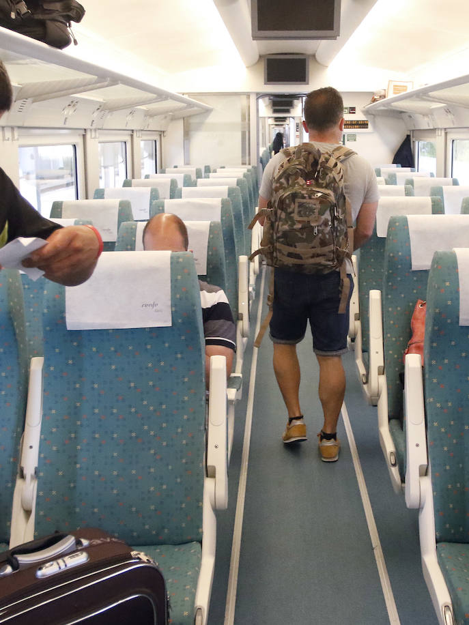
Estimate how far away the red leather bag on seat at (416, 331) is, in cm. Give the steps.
Edge pixels: (419, 300), (414, 354)
Real size ≈ 23.9 cm
Size in pixels = √((419 - 414)² + (354 - 300)²) = 54 px
Focal length ≈ 760 px
Distance from the camera = focal length · real size / size in pixels = 760 · 23.9 / 54 = 336.4 cm
